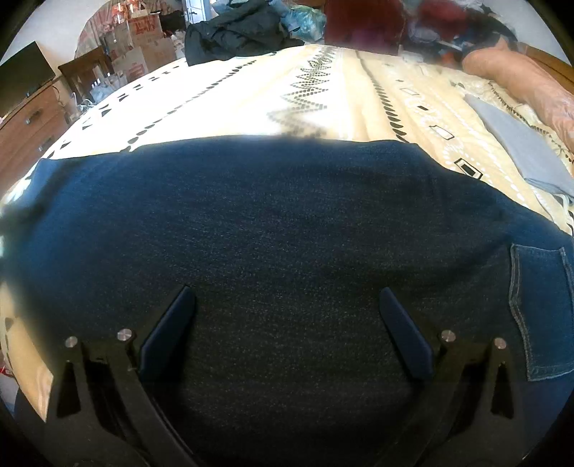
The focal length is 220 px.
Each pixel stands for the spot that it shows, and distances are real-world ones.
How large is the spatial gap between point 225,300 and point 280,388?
50 millimetres

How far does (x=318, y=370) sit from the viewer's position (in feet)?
0.256

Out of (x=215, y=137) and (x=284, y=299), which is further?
(x=215, y=137)

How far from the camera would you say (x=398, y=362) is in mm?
75

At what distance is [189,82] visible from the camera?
408 mm

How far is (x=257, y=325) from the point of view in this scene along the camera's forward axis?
0.303 ft

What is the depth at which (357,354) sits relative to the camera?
8.1 cm

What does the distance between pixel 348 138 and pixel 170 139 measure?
0.199 metres

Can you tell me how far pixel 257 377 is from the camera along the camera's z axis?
0.252ft

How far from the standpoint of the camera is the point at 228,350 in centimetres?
8.5

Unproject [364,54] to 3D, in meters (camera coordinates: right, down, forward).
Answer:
(0.354, -0.760, 0.699)

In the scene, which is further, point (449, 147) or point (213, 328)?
point (449, 147)

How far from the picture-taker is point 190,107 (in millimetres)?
281

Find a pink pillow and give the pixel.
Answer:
(524, 86)

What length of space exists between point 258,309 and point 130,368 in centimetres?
6.5

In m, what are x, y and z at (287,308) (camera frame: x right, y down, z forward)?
(0.002, 0.037, 0.097)

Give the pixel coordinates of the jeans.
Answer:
[287, 223]

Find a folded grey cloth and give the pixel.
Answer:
(517,144)

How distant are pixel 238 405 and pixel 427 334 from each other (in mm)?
79

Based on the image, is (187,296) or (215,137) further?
(215,137)

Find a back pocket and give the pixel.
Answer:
(542, 309)
